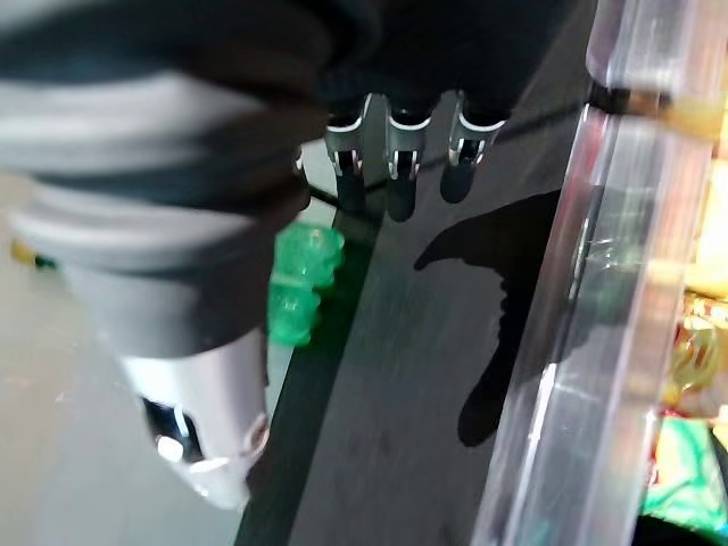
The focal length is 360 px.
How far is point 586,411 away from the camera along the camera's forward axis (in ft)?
0.338

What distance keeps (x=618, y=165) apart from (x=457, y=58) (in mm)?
73

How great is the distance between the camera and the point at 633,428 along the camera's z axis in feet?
0.313

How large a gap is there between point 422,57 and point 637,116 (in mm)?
84

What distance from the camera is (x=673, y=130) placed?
0.102 m

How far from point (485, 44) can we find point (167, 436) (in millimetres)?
98

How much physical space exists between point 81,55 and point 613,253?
0.128 m

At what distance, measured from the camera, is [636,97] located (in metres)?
0.109

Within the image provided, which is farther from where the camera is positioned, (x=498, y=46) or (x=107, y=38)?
(x=498, y=46)

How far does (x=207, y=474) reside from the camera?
0.078 meters

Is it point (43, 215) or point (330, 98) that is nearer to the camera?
point (43, 215)

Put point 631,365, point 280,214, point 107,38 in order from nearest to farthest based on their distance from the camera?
point 107,38 → point 280,214 → point 631,365

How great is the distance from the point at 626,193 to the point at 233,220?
0.115 meters

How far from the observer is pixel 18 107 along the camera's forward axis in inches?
1.58

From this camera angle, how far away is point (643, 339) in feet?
0.321

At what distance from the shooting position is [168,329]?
58mm

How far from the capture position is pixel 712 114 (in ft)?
0.322

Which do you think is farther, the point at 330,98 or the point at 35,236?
the point at 330,98

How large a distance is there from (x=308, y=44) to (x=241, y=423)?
68mm

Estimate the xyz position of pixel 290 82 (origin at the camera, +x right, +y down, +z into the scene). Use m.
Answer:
(-0.008, -0.029, 0.050)

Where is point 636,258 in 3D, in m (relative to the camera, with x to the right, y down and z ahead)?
(0.082, -0.009, 0.102)

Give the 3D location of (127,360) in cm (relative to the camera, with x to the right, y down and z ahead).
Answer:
(-3.7, 1.2, 6.2)

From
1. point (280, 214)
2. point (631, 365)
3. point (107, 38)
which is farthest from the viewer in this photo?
point (631, 365)
